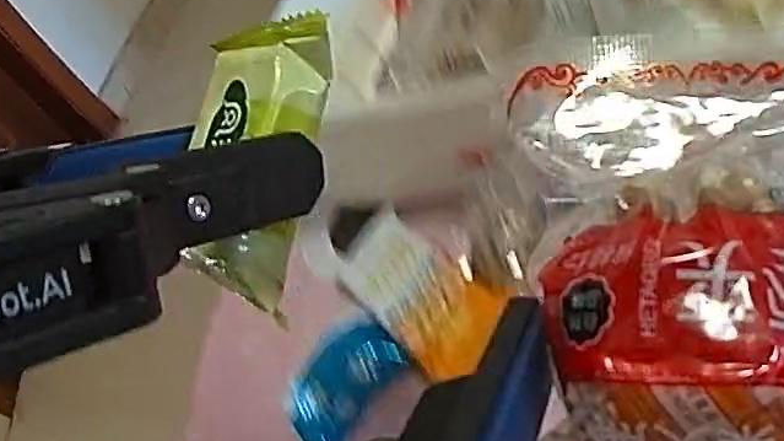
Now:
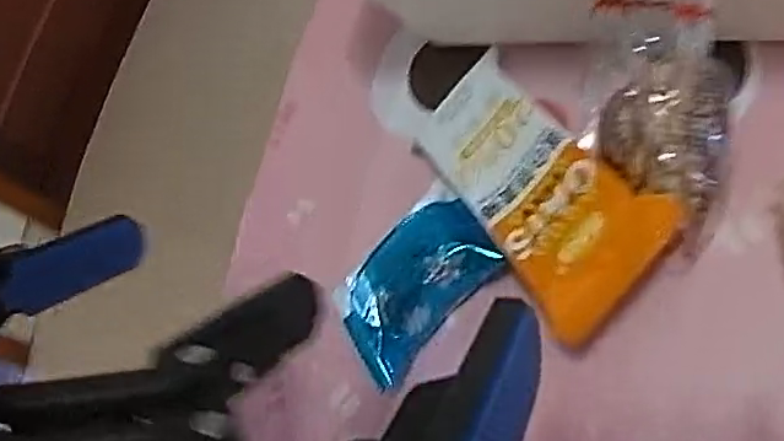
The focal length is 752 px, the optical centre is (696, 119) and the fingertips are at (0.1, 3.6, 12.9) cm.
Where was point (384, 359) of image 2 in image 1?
[323, 440]
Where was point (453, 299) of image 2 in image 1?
[370, 391]
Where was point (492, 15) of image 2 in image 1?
[388, 179]
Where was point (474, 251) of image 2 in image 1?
[384, 353]
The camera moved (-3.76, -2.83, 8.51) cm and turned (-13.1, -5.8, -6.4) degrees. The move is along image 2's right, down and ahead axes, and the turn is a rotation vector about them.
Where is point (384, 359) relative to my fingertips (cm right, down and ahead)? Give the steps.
Match in image 1: (323, 440)
Lens distortion: too large to triangulate
Estimated depth ~ 24.7 cm
Right of the camera ~ -11.3 cm
Down from the camera ~ 8.7 cm
Offset = (right, down, depth) - fingertips = (-11.3, 8.7, 24.7) - (0.1, 3.6, 12.9) = (-11.4, 5.1, 11.8) cm
Would closing now pinch that exact spot? no
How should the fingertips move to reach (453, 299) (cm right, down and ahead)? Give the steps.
Match in image 1: (370, 391)
Lens distortion: too large to triangulate
Estimated depth ~ 25.7 cm
Right of the camera ~ -8.8 cm
Down from the camera ~ 6.5 cm
Offset = (right, down, depth) - fingertips = (-8.8, 6.5, 25.7) - (0.1, 3.6, 12.9) = (-8.9, 2.9, 12.8) cm
Would closing now pinch that exact spot? no
